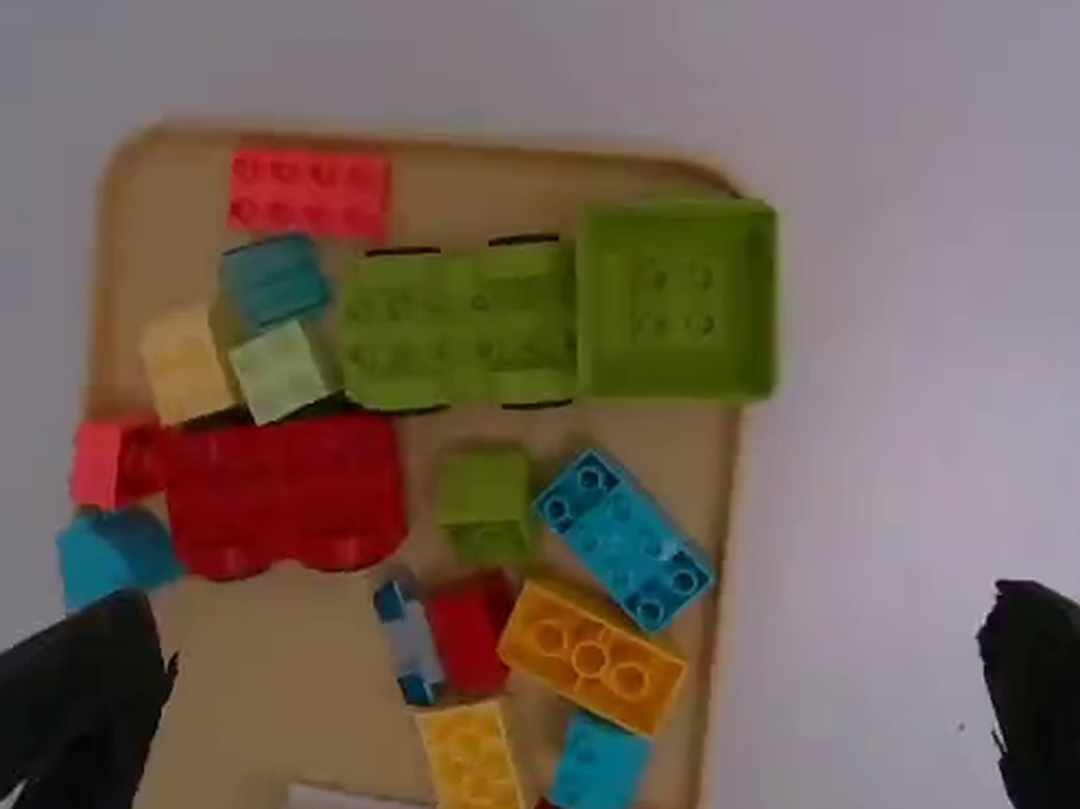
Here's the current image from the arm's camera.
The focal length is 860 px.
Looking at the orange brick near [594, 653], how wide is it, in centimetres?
3.4 cm.
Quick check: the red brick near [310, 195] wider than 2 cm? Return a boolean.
True
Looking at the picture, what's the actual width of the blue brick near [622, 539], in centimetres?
3.5 cm.
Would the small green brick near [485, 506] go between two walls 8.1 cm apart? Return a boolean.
True
